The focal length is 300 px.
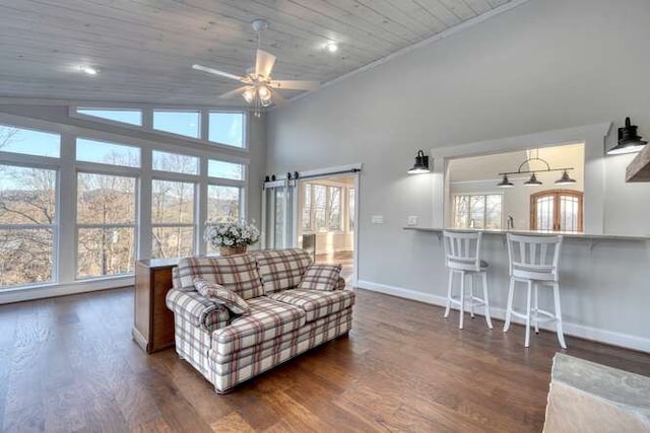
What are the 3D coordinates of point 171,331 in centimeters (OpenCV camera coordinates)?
(-149, 111, 290)

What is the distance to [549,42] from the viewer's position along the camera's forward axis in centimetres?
347

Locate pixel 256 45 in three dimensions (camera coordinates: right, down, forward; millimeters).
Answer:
(-913, -2286, 4008)

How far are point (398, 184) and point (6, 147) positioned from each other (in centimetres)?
570

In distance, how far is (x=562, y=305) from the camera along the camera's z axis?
3416 millimetres

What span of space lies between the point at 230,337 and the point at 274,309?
520mm

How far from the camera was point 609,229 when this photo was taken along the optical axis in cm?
312

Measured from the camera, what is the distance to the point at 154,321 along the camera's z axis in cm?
280

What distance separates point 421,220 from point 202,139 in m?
4.67

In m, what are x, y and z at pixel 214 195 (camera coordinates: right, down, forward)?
(-2.38, -0.46, 6.50)

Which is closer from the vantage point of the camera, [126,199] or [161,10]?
[161,10]

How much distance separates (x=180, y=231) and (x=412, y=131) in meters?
4.74

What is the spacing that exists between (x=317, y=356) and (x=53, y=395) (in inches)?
77.3

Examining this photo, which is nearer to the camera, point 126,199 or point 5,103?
point 5,103

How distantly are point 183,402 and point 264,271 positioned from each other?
1.37 metres

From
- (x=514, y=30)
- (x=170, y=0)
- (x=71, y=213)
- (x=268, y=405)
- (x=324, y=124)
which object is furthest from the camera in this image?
(x=324, y=124)

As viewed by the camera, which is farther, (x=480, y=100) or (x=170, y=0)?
(x=480, y=100)

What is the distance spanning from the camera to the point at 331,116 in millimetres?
5848

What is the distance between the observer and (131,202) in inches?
213

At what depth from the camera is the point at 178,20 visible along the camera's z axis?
3.18 m

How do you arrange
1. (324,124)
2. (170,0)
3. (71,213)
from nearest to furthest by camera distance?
(170,0), (71,213), (324,124)

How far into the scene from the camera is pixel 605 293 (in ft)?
10.4

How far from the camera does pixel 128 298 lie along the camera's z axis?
452 cm
